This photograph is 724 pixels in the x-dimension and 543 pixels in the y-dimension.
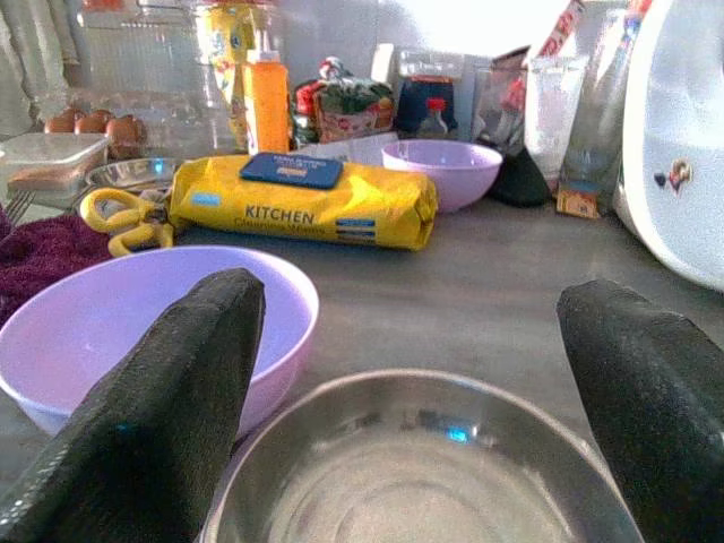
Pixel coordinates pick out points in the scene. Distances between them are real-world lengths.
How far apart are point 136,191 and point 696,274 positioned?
0.520 m

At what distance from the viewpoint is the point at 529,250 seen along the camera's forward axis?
45.6 cm

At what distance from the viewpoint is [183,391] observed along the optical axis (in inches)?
2.47

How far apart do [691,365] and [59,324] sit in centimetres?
25.1

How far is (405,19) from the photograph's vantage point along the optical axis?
0.656m

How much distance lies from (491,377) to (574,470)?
9.1cm

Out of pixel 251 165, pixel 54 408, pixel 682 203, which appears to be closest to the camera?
pixel 54 408

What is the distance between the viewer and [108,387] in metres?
0.060

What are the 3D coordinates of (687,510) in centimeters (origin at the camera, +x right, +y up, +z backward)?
(4.4, -3.3, -6.2)

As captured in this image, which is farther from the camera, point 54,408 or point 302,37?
point 302,37

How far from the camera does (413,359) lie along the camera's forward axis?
0.985 feet

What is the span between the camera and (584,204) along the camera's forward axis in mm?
555

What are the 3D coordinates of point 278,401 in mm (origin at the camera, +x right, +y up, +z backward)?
(-37, -60, -207)

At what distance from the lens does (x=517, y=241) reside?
473 mm

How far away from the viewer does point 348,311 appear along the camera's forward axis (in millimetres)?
346

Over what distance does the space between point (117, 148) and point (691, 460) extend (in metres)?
0.743

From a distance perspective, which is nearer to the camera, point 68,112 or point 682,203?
point 682,203

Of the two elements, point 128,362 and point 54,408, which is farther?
point 54,408

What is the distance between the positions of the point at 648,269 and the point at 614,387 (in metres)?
0.422

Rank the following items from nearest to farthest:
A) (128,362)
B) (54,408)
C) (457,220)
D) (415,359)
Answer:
1. (128,362)
2. (54,408)
3. (415,359)
4. (457,220)

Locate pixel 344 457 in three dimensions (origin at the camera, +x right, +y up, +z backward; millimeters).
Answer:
(-8, -89, -216)

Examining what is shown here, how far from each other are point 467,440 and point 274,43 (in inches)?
24.25

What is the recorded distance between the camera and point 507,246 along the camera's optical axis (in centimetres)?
46.4
